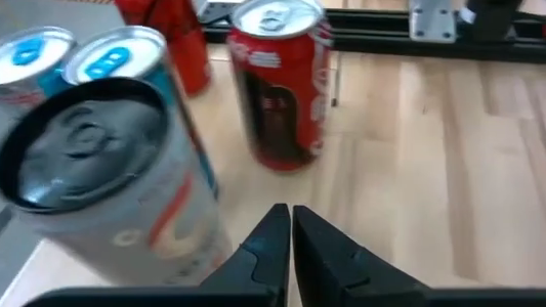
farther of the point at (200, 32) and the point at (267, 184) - The point at (200, 32)
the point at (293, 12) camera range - 0.198 m
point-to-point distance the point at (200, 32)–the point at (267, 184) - 0.158 m
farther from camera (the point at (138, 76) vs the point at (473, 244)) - The point at (473, 244)
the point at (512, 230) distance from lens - 0.276 m
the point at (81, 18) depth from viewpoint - 2.338 m
